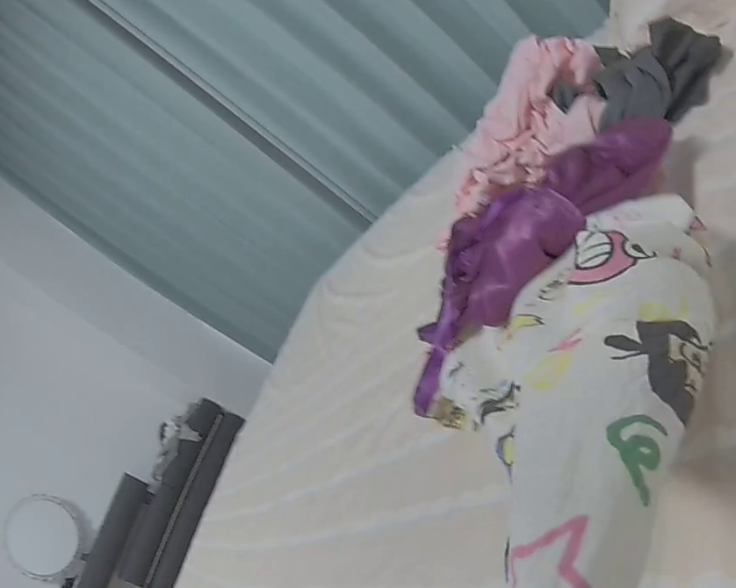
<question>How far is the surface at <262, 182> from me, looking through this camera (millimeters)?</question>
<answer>Its depth is about 2134 millimeters.</answer>
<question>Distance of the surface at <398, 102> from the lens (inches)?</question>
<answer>Estimated at 65.1 inches.</answer>
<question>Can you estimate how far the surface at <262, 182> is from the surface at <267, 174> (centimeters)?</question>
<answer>Estimated: 5.9 centimeters.</answer>
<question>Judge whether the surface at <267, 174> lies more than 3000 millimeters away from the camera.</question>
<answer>No.</answer>
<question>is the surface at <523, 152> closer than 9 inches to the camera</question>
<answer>No.</answer>
